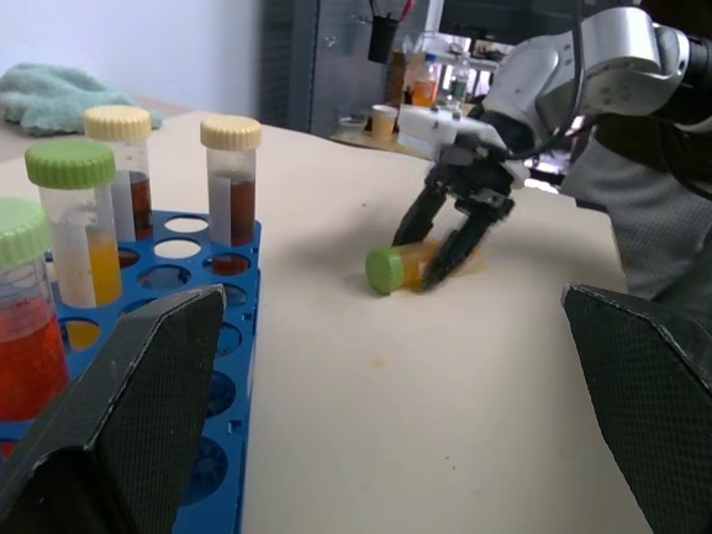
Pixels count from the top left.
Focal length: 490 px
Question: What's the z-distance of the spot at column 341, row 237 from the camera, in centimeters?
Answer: 42.3 centimeters

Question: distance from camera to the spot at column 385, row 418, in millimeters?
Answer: 250 millimeters

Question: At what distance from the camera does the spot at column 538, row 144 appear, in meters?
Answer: 0.349 meters

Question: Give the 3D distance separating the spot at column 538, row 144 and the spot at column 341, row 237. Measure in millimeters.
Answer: 174 millimeters

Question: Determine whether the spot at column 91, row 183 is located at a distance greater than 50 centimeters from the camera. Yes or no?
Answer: no

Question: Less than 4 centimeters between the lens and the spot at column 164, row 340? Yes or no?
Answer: no

